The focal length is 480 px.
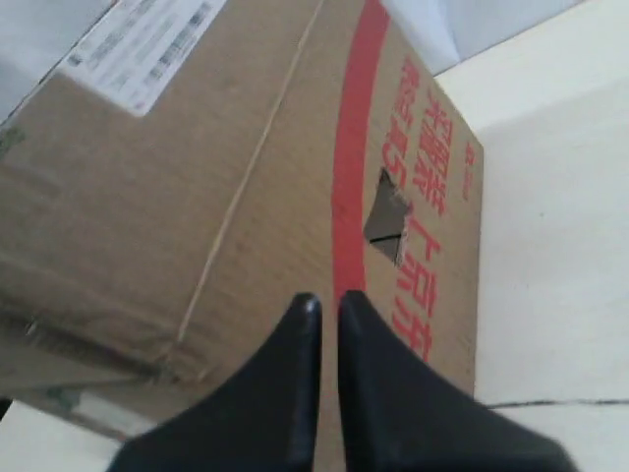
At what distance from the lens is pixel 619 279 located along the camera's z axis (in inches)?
9.91

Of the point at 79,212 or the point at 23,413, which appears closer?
the point at 79,212

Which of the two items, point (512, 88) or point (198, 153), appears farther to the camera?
point (512, 88)

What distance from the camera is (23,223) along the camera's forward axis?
0.118 m

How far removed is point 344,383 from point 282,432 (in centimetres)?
4.7

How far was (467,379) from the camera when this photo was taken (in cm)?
26.2

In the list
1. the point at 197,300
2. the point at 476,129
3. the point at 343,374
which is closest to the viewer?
the point at 343,374

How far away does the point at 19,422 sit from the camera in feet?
2.092

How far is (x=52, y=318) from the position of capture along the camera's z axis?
0.118 meters

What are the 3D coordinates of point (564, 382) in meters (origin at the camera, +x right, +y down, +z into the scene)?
(0.122, 0.079, 0.238)

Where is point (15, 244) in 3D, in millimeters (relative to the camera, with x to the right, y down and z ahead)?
(-71, 6, 116)

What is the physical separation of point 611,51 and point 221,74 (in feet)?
1.055

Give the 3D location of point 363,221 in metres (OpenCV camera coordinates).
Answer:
(0.022, 0.001, 0.216)

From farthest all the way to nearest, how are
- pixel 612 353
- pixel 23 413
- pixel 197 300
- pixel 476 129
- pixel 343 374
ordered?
pixel 23 413 → pixel 476 129 → pixel 612 353 → pixel 197 300 → pixel 343 374

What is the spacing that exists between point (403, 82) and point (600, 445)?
199 mm

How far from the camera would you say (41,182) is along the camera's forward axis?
0.405 feet

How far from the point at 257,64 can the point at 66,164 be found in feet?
0.275

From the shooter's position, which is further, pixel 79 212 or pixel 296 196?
pixel 296 196

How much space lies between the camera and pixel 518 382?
0.252 m

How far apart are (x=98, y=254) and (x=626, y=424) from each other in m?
0.224

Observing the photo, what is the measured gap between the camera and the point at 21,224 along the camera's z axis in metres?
0.118

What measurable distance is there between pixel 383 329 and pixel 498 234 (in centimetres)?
24.8

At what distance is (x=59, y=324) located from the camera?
0.389 ft
